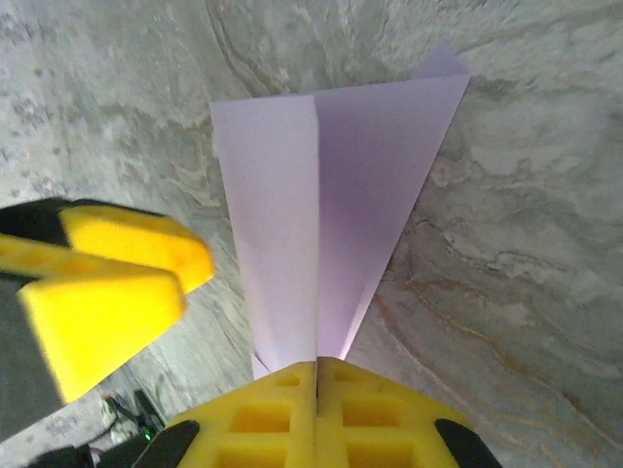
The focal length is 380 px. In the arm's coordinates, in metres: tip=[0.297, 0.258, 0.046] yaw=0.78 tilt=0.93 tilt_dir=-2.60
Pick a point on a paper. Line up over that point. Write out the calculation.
Paper: at (325, 170)
Spot straight below the gripper: (402, 335)
Offset right in the picture ≈ -0.028 m
Offset up in the picture ≈ 0.047 m
Picture right, in the arm's axes = (cos(yaw), sin(yaw)) = (cos(0.78), sin(0.78)) = (0.711, 0.703)
Picture up, in the arm's axes = (-sin(yaw), cos(yaw)) = (-0.703, 0.711)
Move = offset right × picture right + offset up × picture up = -0.028 × (0.711, 0.703) + 0.047 × (-0.703, 0.711) = (-0.053, 0.014) m
Target = tip + move = (0.297, 0.258) + (-0.053, 0.014) = (0.244, 0.272) m
Distance to move = √((-0.053)² + 0.014²) = 0.055 m
Lined up before moving (within 0.02 m)? 0.055 ≥ 0.02, so no
